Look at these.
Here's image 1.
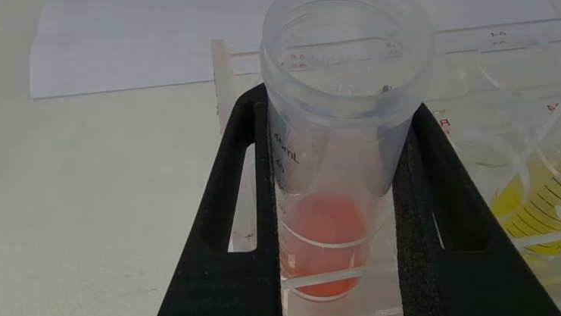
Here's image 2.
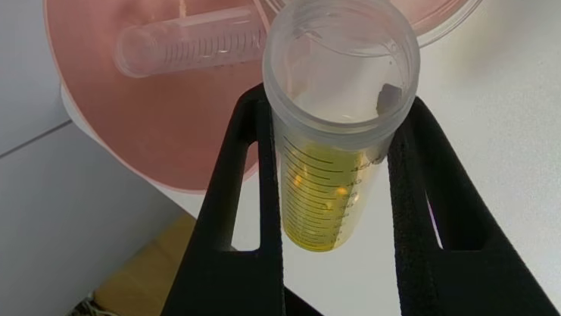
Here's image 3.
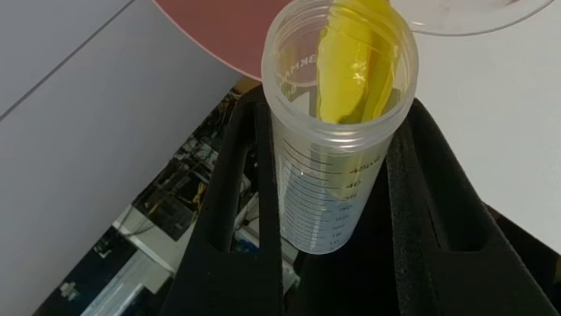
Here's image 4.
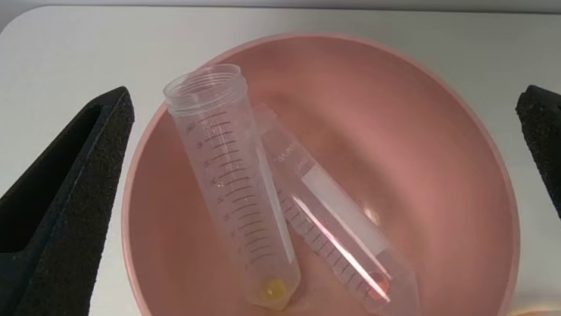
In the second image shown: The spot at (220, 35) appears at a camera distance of 258 millimetres.
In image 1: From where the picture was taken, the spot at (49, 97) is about 252 millimetres away.
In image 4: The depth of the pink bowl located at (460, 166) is 212 millimetres.
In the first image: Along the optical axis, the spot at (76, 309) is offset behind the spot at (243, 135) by 73 millimetres.
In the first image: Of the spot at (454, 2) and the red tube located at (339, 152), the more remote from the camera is the spot at (454, 2).
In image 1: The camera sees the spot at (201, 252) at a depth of 81 millimetres.
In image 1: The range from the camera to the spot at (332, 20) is 109 millimetres.
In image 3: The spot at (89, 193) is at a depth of 587 millimetres.
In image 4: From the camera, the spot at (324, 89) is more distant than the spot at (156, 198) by 32 millimetres.
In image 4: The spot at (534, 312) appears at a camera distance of 251 millimetres.
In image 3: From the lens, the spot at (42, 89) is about 394 millimetres away.
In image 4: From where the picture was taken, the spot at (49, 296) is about 79 millimetres away.
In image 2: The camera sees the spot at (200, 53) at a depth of 267 millimetres.
